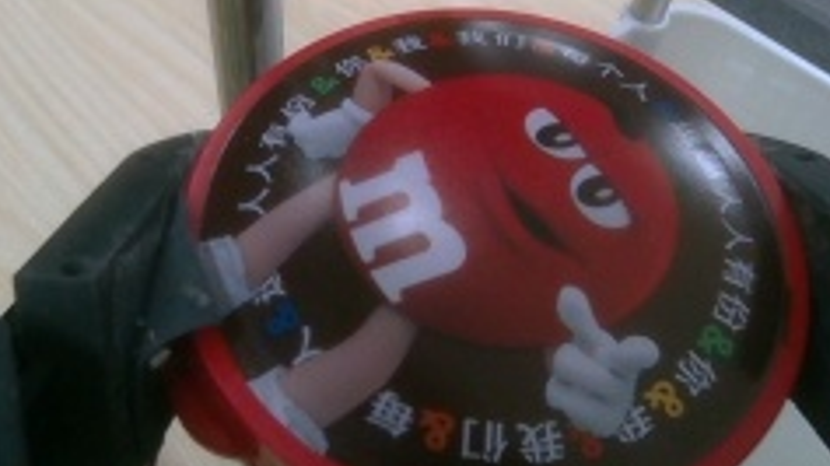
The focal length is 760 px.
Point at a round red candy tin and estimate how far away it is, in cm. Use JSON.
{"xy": [495, 373], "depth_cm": 6.9}
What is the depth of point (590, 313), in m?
0.07
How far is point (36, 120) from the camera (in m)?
0.31
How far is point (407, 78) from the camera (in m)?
0.09
